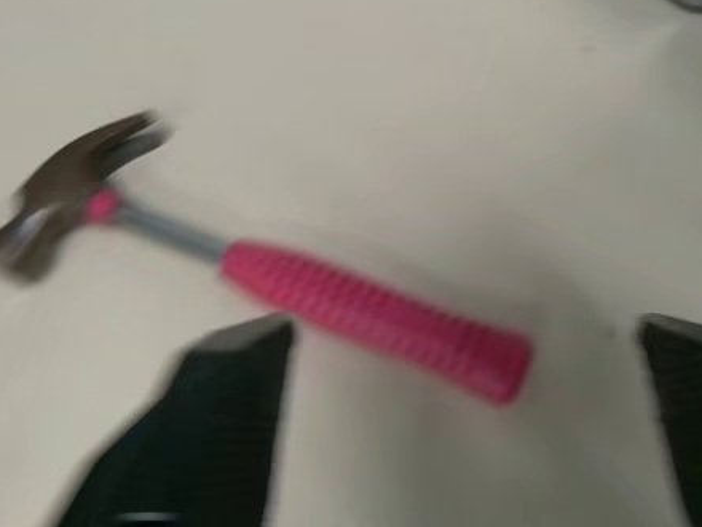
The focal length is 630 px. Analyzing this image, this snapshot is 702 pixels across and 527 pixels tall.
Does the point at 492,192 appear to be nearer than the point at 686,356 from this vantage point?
No

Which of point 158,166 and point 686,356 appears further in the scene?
point 158,166

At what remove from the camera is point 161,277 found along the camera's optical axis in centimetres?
21.4

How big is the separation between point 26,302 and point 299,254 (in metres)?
0.09

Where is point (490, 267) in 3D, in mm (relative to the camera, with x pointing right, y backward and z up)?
(46, -204, -1)

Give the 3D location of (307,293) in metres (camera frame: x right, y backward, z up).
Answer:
(-0.013, -0.194, -0.009)

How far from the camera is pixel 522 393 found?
0.18 metres

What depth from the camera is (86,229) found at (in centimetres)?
22.5

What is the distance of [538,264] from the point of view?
203 millimetres

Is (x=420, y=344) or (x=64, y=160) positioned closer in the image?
(x=420, y=344)

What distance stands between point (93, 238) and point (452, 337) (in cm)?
12.9

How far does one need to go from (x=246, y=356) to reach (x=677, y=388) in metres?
0.06

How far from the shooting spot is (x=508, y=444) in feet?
0.58

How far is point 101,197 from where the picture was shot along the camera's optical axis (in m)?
0.22

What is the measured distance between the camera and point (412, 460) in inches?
6.97

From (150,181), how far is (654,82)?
0.19 metres

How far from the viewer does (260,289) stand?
0.20 metres

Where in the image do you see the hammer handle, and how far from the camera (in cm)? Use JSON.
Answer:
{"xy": [375, 320], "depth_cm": 18.7}
